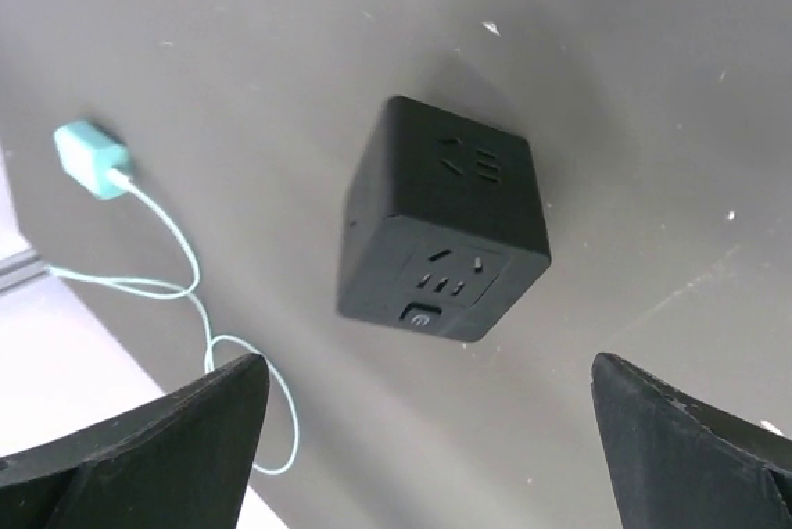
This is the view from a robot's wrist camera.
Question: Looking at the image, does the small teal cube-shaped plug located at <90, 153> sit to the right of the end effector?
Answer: no

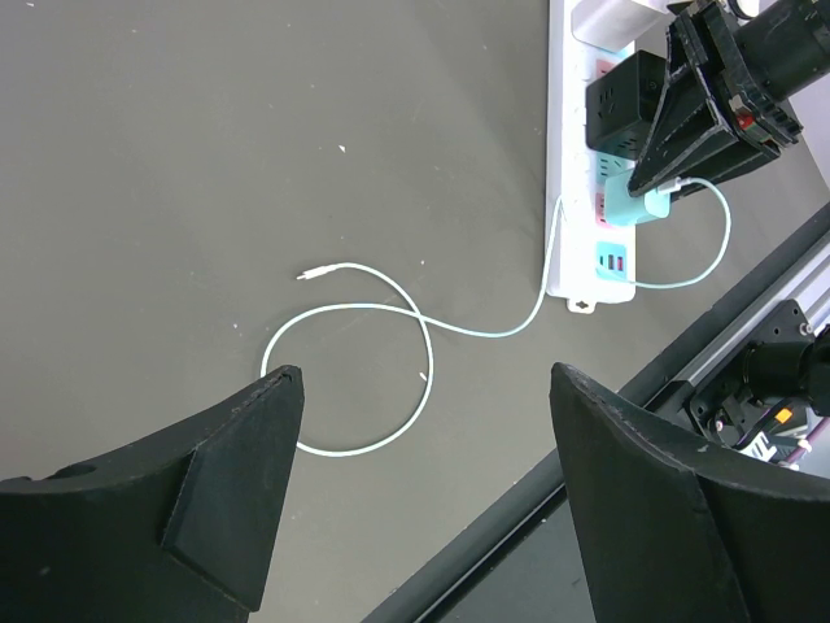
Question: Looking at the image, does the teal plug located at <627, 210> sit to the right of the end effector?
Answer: yes

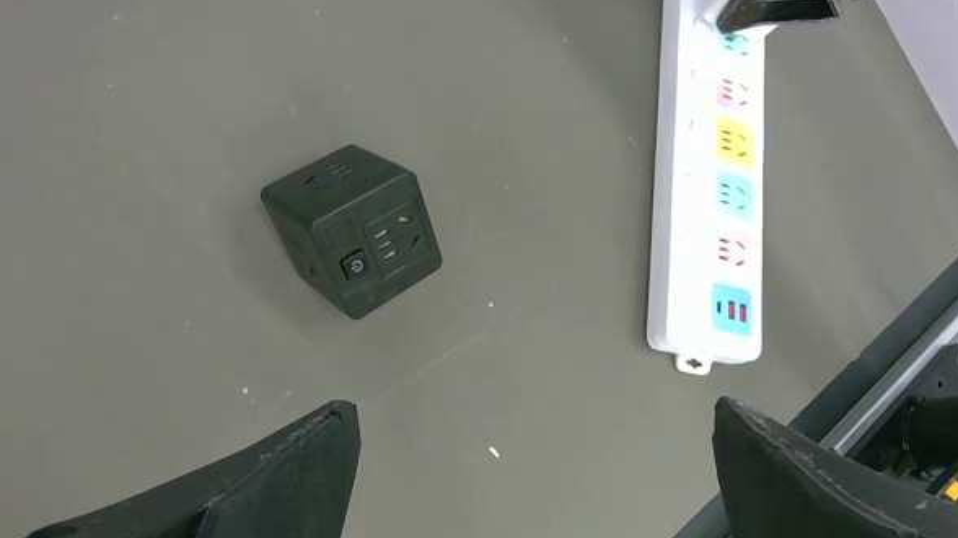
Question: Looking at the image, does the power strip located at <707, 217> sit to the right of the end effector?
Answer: yes

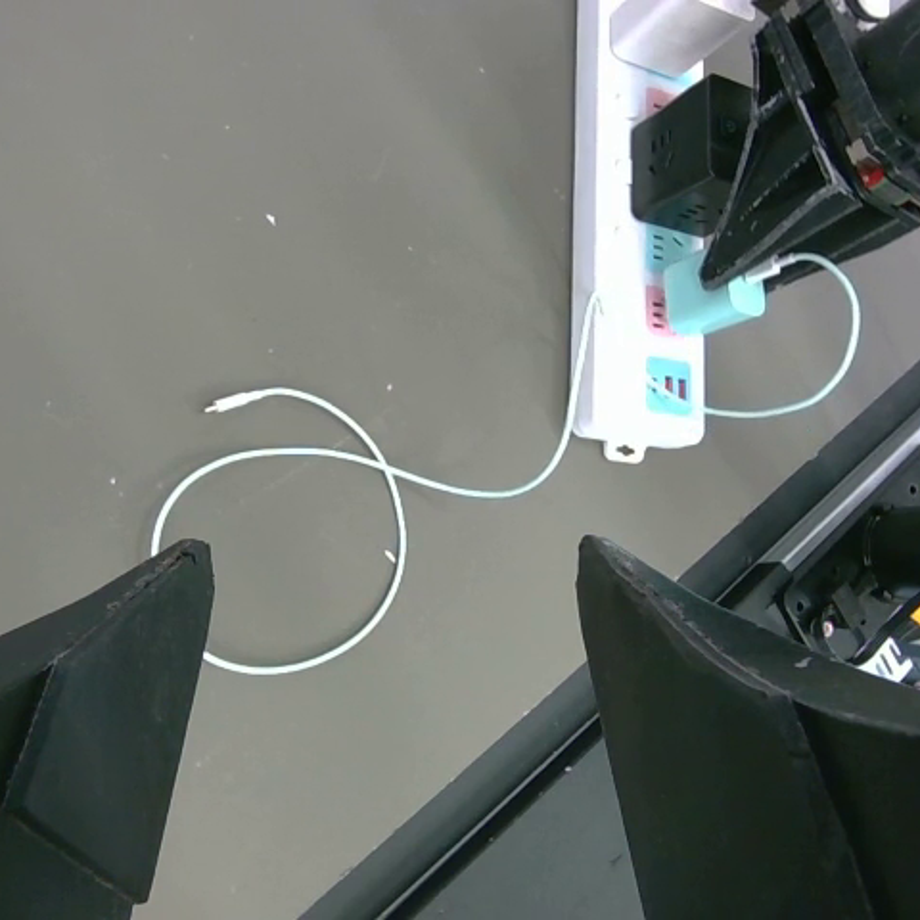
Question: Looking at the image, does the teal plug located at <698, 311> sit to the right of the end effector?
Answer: yes

